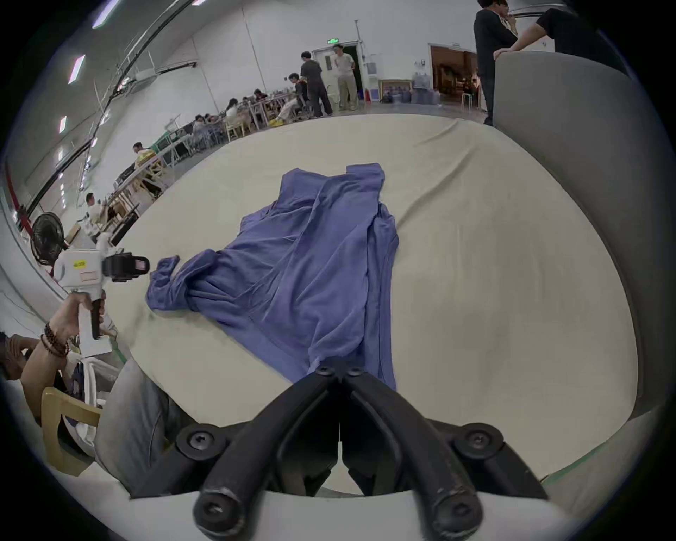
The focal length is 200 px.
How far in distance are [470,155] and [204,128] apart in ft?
22.372

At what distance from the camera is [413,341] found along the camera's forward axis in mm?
203

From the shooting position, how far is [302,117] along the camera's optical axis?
3777 mm

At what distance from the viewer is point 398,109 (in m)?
3.574

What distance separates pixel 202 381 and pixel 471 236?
1.505 feet

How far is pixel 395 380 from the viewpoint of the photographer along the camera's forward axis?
183mm

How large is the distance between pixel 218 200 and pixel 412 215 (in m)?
0.557

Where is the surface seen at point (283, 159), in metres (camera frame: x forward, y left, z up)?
(0.633, 0.197, 0.402)

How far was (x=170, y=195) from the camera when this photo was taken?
2.631 ft

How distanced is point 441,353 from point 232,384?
0.816ft

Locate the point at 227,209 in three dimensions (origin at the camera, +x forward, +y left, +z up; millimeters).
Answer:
(471, 296, 165)

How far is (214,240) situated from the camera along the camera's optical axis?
39.4 cm

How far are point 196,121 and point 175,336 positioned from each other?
7.101m

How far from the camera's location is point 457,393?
158mm

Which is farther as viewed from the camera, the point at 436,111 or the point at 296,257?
the point at 436,111

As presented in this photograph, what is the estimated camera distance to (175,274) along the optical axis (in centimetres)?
35.1

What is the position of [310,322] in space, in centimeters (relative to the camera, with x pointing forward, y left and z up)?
(23.2, 3.3, -6.1)

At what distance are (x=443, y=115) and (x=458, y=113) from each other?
2.442ft

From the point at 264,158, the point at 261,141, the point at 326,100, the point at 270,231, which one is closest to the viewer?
the point at 270,231

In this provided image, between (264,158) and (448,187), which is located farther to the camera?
(264,158)

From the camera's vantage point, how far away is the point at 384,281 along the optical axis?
0.830ft

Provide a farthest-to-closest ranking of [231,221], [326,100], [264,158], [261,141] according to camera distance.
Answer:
[326,100], [261,141], [264,158], [231,221]

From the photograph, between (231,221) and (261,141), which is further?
(261,141)
